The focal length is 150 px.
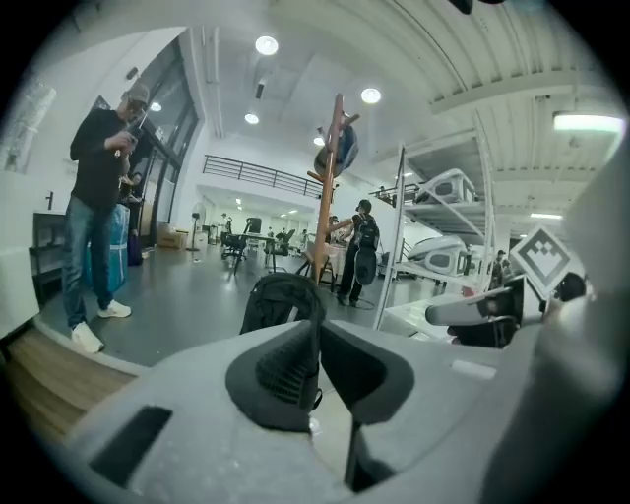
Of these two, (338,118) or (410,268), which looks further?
(410,268)

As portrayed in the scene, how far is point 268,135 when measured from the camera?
5.10 meters

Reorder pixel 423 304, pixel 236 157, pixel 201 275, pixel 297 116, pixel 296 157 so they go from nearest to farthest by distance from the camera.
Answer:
pixel 423 304 → pixel 201 275 → pixel 297 116 → pixel 236 157 → pixel 296 157

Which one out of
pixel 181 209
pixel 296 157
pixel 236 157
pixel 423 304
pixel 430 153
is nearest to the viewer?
pixel 430 153

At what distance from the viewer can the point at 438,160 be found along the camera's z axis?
0.84 metres

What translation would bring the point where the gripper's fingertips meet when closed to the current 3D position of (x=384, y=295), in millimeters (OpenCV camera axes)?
(482, 279, 861)

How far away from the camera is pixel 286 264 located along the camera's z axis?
12.943 ft

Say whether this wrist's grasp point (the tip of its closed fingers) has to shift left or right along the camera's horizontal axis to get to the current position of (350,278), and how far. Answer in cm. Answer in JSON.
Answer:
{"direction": "right", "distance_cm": 54.8}

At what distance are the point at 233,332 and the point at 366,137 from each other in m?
6.78

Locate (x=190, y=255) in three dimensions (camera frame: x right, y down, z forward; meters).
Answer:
(-3.181, 0.165, 3.136)

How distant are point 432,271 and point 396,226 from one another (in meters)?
0.38

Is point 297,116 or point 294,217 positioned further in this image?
point 294,217

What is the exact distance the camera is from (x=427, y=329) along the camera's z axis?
749 millimetres

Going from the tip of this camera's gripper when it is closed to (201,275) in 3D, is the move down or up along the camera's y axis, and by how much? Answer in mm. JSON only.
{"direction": "down", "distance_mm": 395}

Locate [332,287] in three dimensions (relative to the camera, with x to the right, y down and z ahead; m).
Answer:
(0.281, 0.644, 2.394)

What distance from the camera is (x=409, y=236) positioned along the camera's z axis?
4786mm

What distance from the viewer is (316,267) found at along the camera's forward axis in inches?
18.77

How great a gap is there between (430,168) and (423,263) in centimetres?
82.7

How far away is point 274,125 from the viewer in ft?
15.29

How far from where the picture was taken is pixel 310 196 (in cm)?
655.8

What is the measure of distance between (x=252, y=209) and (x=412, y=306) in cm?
609.0

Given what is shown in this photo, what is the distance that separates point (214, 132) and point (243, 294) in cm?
631.2

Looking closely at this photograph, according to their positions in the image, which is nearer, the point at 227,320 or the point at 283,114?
the point at 227,320

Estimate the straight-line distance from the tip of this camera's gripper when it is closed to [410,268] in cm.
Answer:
97.3

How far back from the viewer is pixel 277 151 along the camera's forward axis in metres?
5.51

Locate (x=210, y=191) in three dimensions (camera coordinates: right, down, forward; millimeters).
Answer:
(-4070, -2237, 4847)

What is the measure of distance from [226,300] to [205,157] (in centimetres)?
578.2
